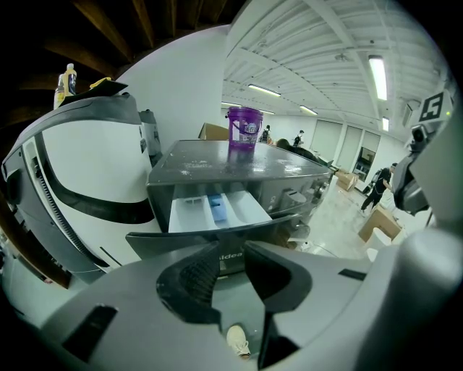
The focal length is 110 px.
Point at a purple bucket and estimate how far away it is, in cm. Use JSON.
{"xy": [244, 129], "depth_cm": 46.7}
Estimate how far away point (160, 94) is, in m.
0.955
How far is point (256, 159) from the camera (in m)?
0.340
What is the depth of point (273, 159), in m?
0.371
